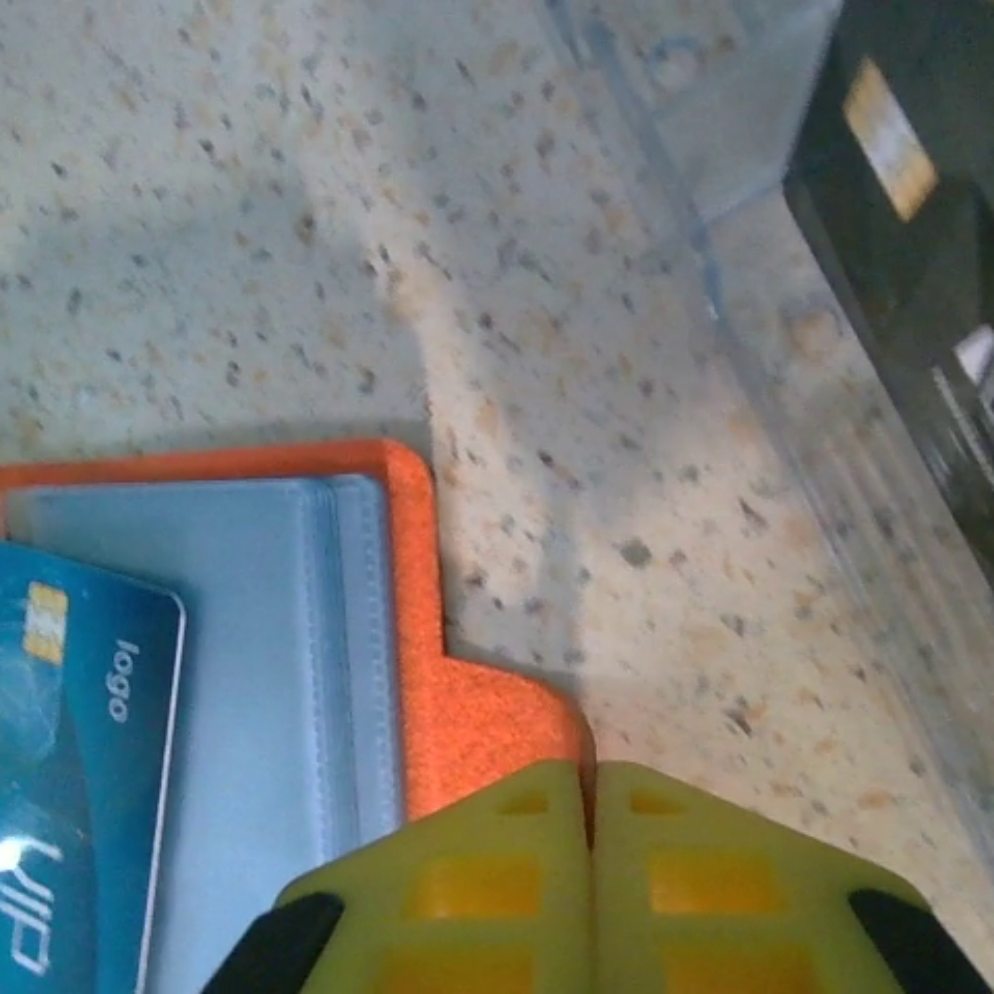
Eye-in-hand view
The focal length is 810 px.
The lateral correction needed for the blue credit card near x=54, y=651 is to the left.
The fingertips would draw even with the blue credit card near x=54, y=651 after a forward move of 31 millimeters.
